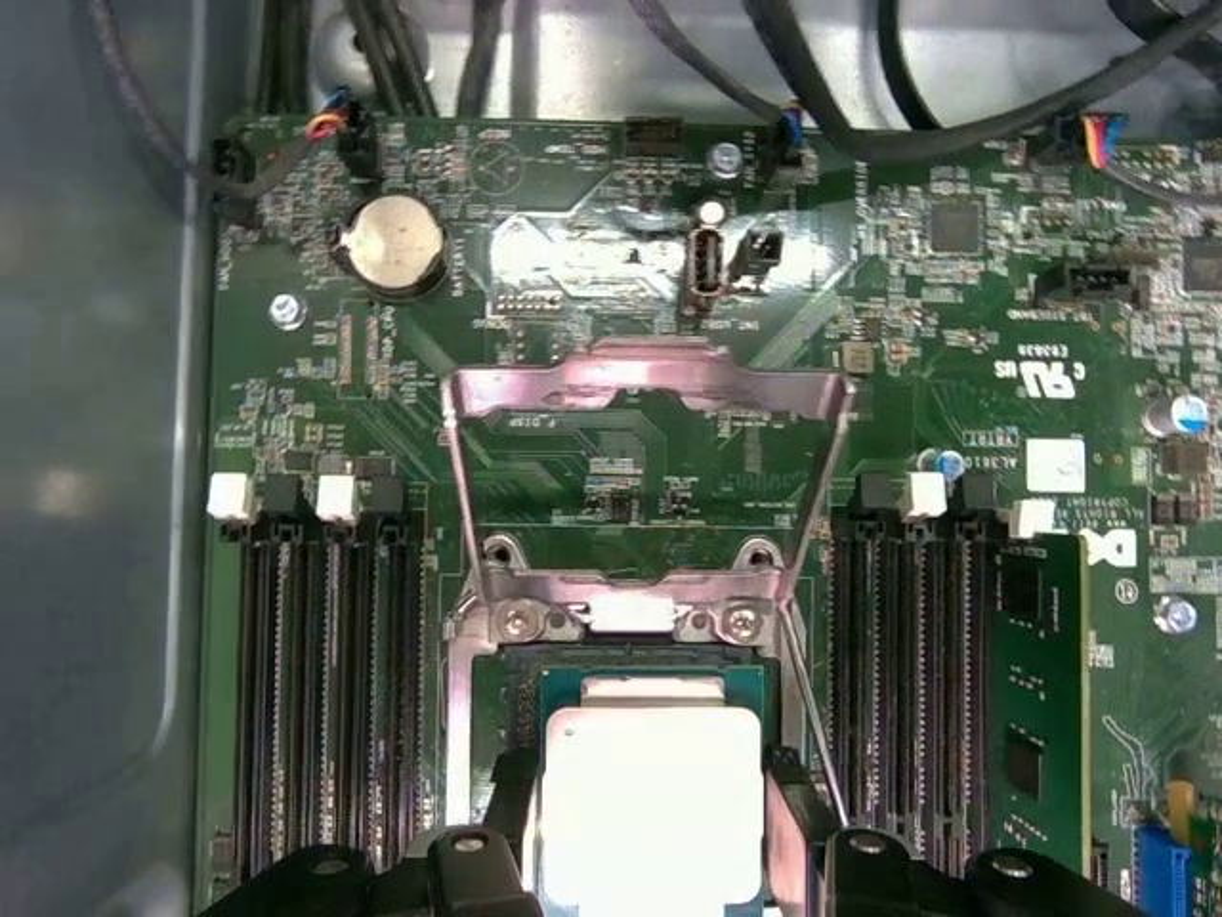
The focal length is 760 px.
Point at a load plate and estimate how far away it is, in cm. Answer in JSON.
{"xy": [646, 381], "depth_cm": 11.0}
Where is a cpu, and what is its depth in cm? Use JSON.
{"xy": [650, 803], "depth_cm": 14.3}
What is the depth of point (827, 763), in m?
0.16
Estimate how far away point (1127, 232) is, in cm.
16.9
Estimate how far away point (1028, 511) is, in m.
0.14
